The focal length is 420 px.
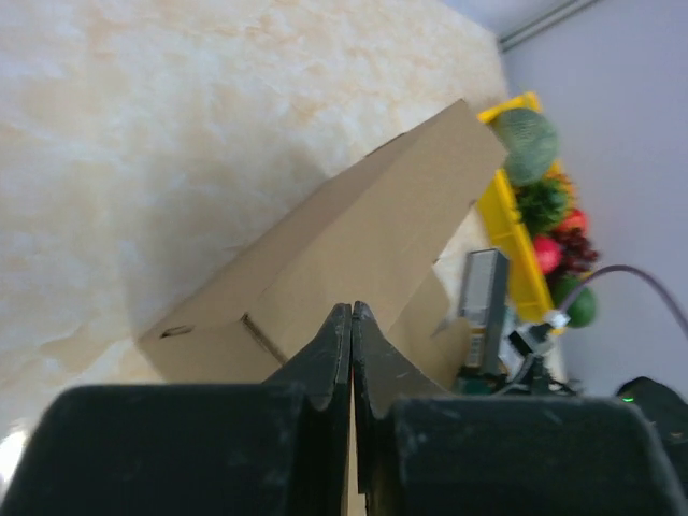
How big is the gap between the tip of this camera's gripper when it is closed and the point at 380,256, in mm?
82

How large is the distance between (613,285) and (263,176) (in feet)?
2.348

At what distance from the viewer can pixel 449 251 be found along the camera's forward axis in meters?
0.606

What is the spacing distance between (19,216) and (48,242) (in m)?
0.023

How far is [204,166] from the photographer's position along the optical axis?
371mm

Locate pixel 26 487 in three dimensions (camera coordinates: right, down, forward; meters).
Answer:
(-0.023, 0.016, 0.030)

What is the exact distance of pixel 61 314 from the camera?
0.927 feet

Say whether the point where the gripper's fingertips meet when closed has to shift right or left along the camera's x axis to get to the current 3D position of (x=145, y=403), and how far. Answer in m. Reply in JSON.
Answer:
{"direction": "left", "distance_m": 0.017}

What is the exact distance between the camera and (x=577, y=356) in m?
0.856

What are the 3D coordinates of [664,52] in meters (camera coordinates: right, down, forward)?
(0.536, -0.351, 0.707)

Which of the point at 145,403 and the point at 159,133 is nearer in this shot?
the point at 145,403

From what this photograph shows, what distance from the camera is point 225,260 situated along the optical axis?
0.370 metres

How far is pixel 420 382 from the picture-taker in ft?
0.262

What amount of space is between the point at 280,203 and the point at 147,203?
12.7 cm

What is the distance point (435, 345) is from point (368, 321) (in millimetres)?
449

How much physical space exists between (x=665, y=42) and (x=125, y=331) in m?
0.909

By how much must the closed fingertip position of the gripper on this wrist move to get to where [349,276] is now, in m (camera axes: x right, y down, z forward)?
(-0.001, -0.010, 0.063)

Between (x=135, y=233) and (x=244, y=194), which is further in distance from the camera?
(x=244, y=194)

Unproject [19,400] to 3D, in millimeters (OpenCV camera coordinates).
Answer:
(-207, 89, 261)

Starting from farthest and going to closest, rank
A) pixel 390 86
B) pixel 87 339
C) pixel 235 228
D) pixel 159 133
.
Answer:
pixel 390 86
pixel 235 228
pixel 159 133
pixel 87 339

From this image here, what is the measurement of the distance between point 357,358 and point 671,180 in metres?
0.848

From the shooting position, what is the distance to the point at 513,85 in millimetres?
900

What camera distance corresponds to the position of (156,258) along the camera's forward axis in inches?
13.02

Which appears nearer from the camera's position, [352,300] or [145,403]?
[145,403]

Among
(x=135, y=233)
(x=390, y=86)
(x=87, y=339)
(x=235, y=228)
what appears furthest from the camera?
(x=390, y=86)

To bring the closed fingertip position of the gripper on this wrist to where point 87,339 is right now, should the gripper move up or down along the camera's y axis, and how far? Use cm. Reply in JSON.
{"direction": "down", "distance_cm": 3.7}

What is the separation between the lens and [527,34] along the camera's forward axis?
2.801 ft
